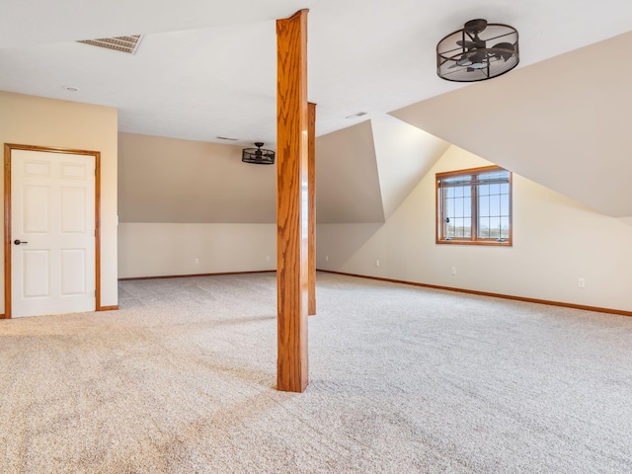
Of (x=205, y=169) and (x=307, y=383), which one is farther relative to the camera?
(x=205, y=169)

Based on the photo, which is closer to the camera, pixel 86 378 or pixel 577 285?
pixel 86 378

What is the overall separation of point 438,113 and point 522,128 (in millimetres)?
1022

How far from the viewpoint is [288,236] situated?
2.60 m

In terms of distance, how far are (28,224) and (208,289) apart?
119 inches

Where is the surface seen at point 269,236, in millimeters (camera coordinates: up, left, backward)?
(13, 1233, -10195)

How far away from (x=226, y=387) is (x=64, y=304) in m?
3.48

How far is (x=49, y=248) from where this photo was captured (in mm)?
4844

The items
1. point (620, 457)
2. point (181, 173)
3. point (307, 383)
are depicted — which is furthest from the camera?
point (181, 173)

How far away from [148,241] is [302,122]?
7130 mm

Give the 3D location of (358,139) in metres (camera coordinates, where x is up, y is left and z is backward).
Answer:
(1.61, -0.71, -6.41)

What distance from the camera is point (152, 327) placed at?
427 cm

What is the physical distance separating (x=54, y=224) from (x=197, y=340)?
2.65 m

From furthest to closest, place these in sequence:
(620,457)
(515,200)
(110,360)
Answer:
(515,200) > (110,360) > (620,457)

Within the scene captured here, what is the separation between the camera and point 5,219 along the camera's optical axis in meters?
4.56

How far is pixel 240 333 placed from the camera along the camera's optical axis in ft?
13.3

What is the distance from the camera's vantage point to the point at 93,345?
3584mm

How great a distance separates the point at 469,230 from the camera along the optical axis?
6594mm

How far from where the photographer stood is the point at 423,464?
1.75m

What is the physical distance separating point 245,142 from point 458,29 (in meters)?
4.71

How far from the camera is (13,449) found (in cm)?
186

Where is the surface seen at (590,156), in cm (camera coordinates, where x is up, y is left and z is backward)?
(91, -309, -438)

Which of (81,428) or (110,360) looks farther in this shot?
(110,360)
